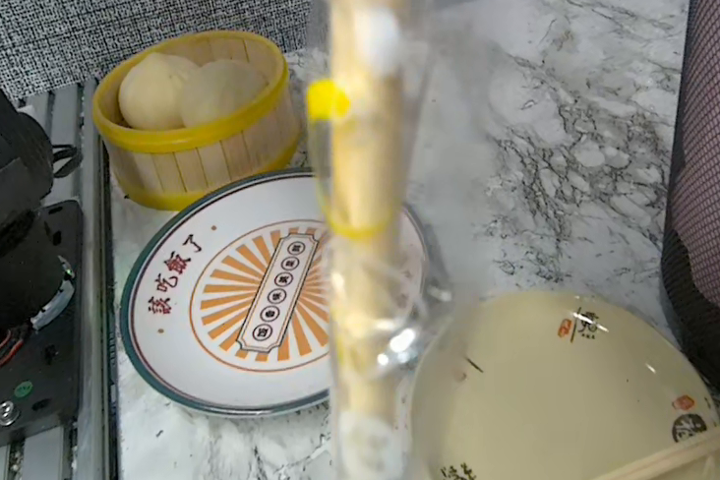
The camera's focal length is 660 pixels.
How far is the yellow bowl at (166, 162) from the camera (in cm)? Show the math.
Physical size ≈ 15.0 cm
Edge pixels: (109, 151), (288, 78)
Size in the image = √((288 - 109)² + (151 - 78)²) = 193 px
Distance = focal length · physical size / size in the image = 660 · 15.0 / 193 = 51.3 cm
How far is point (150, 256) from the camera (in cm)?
46.8
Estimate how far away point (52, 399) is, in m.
0.396
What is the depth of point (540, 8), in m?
0.742
